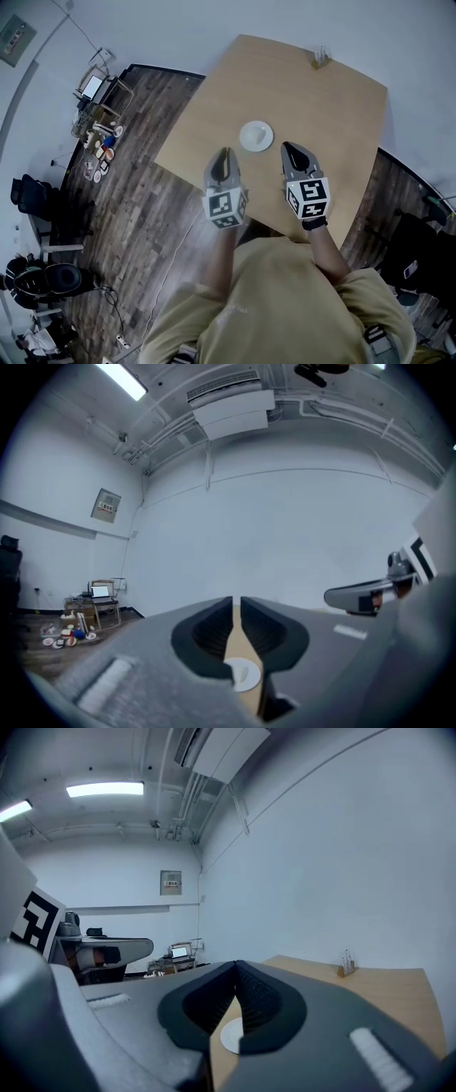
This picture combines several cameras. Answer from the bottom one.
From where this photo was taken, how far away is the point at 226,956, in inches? around 68.6 inches
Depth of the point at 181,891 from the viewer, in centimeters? around 238.5 centimeters
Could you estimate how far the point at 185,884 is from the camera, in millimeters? around 2426 millimeters
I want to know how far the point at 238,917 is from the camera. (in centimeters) around 142.3 centimeters
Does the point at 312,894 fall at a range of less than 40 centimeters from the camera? no
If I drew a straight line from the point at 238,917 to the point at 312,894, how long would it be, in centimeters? around 88.2 centimeters
